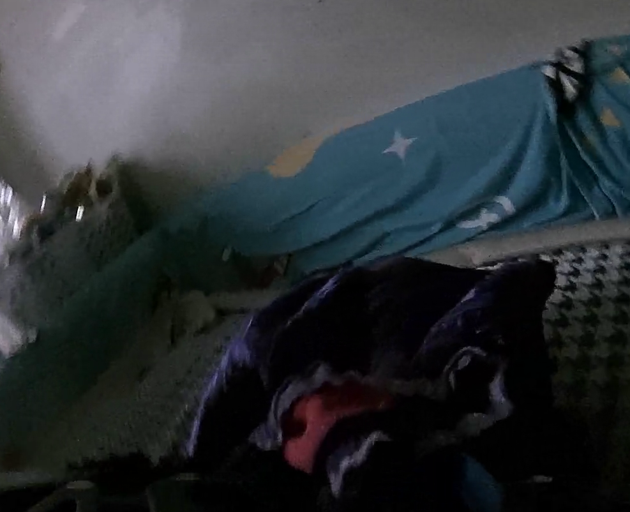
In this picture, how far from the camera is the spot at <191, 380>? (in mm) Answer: 558mm
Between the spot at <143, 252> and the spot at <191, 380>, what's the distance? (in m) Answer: 0.340m
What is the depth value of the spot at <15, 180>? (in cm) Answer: 125.4cm
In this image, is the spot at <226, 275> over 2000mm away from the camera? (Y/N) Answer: N
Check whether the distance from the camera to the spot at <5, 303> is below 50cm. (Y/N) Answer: N
